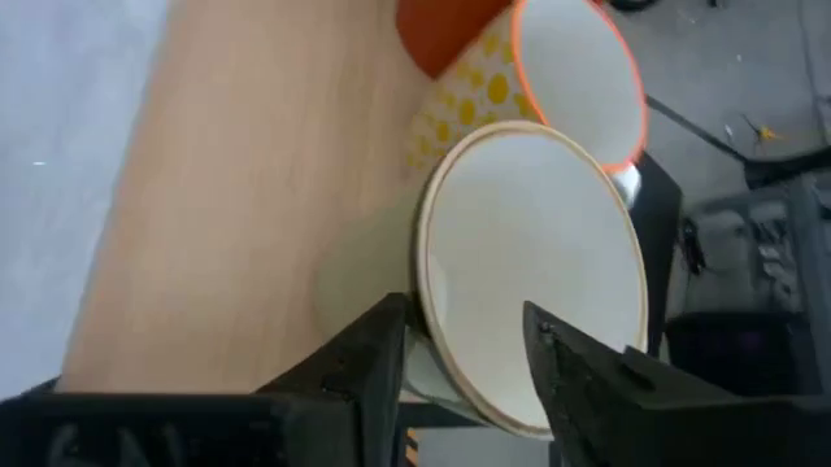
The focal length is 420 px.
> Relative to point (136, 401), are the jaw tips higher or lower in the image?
Higher
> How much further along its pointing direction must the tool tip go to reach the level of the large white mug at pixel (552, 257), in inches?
About 1.7 in
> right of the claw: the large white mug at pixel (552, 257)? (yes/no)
Yes
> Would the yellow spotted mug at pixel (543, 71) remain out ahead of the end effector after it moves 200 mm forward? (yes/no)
No
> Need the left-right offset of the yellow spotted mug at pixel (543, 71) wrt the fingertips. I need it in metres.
Right 0.047 m
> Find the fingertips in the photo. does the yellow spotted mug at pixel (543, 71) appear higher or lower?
Higher
